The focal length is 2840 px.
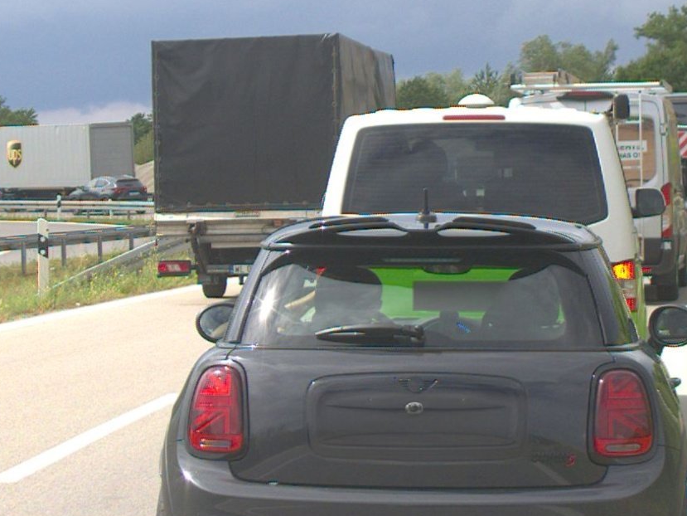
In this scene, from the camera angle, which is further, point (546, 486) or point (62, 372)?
point (62, 372)

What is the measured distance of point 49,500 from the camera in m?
13.6

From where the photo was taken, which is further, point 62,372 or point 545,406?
point 62,372

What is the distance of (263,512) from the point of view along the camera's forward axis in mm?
8765

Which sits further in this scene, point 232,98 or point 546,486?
point 232,98

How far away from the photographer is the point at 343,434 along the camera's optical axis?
8768 mm

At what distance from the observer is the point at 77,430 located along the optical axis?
1765 centimetres

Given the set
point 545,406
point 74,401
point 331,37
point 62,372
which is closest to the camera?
point 545,406

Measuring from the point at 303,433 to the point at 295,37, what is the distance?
2558 centimetres

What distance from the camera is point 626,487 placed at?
8726 mm

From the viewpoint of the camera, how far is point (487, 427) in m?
8.84

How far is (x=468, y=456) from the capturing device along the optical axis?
29.3ft

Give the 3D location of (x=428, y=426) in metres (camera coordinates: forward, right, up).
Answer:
(8.87, 0.26, -0.52)

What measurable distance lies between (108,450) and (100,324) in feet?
45.3

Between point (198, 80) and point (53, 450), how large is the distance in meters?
18.2

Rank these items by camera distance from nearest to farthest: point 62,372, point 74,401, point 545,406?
point 545,406, point 74,401, point 62,372

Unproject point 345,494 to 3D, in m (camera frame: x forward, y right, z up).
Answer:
(8.80, 0.01, -0.72)

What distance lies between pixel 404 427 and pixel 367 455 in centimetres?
28

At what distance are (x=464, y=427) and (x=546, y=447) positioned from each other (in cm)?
26

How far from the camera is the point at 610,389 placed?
8.84 metres

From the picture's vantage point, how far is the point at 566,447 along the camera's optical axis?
8.71m

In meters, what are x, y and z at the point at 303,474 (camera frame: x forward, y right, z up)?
(8.80, -0.12, -0.66)

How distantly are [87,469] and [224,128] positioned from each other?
19.1m
